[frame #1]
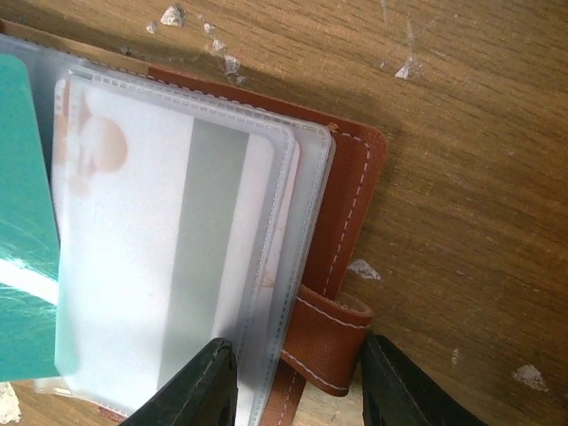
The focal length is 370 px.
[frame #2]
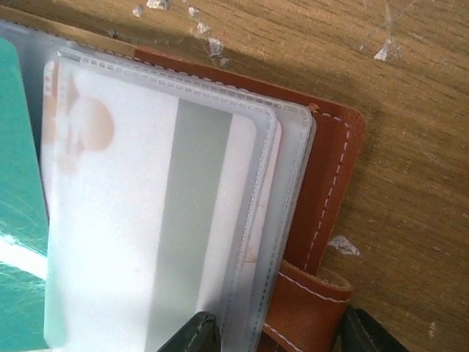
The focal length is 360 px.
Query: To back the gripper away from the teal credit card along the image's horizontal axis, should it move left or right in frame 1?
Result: right
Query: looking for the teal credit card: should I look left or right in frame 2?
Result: left
